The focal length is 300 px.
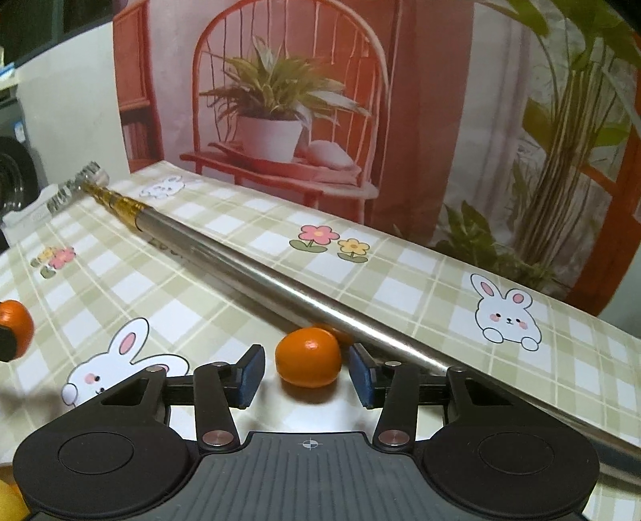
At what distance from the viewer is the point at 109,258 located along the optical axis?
26.7 cm

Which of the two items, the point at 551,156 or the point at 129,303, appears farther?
the point at 551,156

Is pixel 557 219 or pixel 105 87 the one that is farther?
pixel 105 87

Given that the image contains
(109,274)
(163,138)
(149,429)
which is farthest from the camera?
(163,138)

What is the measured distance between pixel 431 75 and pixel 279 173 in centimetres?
33.4

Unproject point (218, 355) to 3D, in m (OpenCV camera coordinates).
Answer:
(-0.060, 0.050, 0.191)

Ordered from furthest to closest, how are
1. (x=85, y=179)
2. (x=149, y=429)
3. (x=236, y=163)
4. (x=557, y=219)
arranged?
(x=236, y=163), (x=85, y=179), (x=557, y=219), (x=149, y=429)

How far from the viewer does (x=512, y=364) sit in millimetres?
185

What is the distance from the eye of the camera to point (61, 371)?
164 mm

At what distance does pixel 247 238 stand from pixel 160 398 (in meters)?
0.238

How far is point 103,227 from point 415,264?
0.371 meters

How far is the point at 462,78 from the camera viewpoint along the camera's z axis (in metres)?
0.311

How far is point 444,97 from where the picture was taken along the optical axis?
0.343 m

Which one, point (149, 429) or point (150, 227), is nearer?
point (149, 429)

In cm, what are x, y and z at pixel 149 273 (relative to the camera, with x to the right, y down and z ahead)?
(-14.6, -0.7, 25.0)

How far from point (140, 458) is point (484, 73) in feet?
1.616

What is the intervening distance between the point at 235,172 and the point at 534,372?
0.618 meters

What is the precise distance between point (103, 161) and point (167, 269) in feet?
3.978

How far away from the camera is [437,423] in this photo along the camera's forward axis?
0.471 feet

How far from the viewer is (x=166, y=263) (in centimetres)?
26.1

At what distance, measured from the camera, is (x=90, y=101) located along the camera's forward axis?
0.860 meters

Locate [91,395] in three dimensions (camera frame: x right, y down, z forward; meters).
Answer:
(-0.148, 0.078, 0.155)

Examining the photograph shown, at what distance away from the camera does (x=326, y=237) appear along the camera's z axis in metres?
0.306
